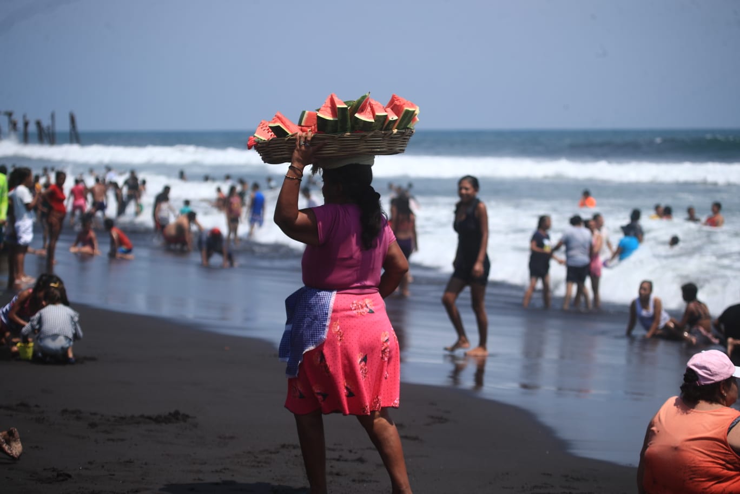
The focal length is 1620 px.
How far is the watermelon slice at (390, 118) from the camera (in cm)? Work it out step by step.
Edges: (388, 107), (386, 130)
Real span ≈ 9.9 cm
Span in pixels = √((388 - 386)² + (130 - 107)²) = 23 px
Depth = focal length · real span / span in pixels = 1620 · 9.9 / 23 = 697.3 cm
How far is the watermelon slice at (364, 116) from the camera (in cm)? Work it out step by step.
Edges: (368, 96), (368, 131)
Real span ≈ 14.6 cm
Span in pixels = 131 - 96 = 35 px
Depth = focal length · real span / span in pixels = 1620 · 14.6 / 35 = 675.8 cm
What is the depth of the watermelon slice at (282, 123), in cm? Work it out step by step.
Edges: (274, 114), (298, 132)
Real span ≈ 12.4 cm
Span in pixels = √((298 - 274)² + (132 - 114)²) = 30 px
Depth = focal length · real span / span in pixels = 1620 · 12.4 / 30 = 669.6 cm
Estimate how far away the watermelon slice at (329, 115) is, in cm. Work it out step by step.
Edges: (331, 93), (328, 133)
Real span ≈ 16.6 cm
Span in pixels = √((331 - 328)² + (133 - 93)²) = 40 px
Depth = focal length · real span / span in pixels = 1620 · 16.6 / 40 = 672.3 cm
